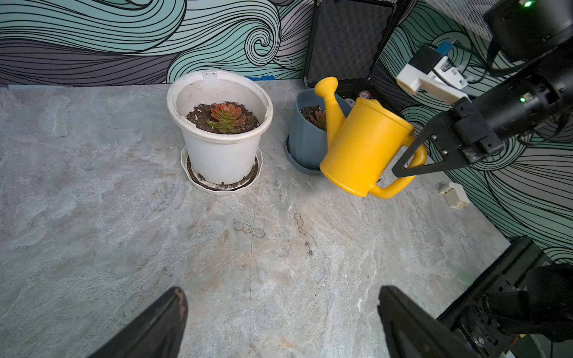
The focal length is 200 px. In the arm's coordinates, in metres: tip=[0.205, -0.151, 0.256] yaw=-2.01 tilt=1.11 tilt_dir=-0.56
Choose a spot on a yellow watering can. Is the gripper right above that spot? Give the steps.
Yellow watering can: pixel (367, 137)
Where the gripper would land: (242, 324)
Offset right in the image ~ 0.140 m
Offset up in the image ~ 0.204 m
Image right, in the arm's axes = (cos(yaw), sin(yaw)) = (cos(-2.01), sin(-2.01)) = (-0.425, -0.905)
Image up, in the arm's axes = (-sin(yaw), cos(yaw)) = (0.905, -0.425)
Move = offset right * image right + offset up * image up = 0.140 * (-0.425, -0.905) + 0.204 * (0.905, -0.425) = (0.125, -0.213) m
New position = tip + move = (0.205, -0.151) + (0.125, -0.213) = (0.330, -0.364) m
Distance to move = sqrt(0.125**2 + (-0.213)**2) = 0.247 m
Lined up (within 0.02 m)? 0.247 >= 0.02, so no
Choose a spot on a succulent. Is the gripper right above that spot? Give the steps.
Succulent: pixel (225, 112)
Where the gripper would land: (242, 324)
Offset right in the image ~ -0.072 m
Offset up in the image ~ 0.284 m
Image right, in the arm's axes = (cos(yaw), sin(yaw)) = (cos(-2.01), sin(-2.01)) = (-0.425, -0.905)
Image up, in the arm's axes = (-sin(yaw), cos(yaw)) = (0.905, -0.425)
Move = offset right * image right + offset up * image up = -0.072 * (-0.425, -0.905) + 0.284 * (0.905, -0.425) = (0.288, -0.056) m
New position = tip + move = (0.205, -0.151) + (0.288, -0.056) = (0.493, -0.207) m
Distance to move = sqrt(0.288**2 + (-0.056)**2) = 0.293 m
Lined up (within 0.02 m)? 0.293 >= 0.02, so no
